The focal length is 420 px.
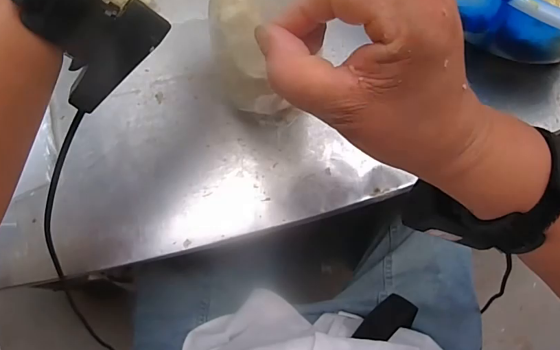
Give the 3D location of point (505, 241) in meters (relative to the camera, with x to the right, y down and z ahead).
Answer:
(0.120, 0.038, 0.202)

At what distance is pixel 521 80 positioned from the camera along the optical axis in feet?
1.279

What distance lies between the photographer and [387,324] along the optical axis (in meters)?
0.375

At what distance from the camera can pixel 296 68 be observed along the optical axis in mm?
162

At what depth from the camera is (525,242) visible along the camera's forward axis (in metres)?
0.197

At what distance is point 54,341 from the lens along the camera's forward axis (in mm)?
950

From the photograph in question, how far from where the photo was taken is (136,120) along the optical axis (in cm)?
36.3

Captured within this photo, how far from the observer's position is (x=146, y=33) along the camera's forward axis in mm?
219

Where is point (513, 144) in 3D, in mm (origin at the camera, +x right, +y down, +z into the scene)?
(110, -12, 176)

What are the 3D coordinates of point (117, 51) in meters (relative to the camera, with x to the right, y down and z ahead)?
(-0.090, -0.068, 0.215)

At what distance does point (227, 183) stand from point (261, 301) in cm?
18.1

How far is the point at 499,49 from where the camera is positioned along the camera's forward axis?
14.44 inches

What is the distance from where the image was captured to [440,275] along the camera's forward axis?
47.5 centimetres

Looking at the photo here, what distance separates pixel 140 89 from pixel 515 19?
1.145 ft
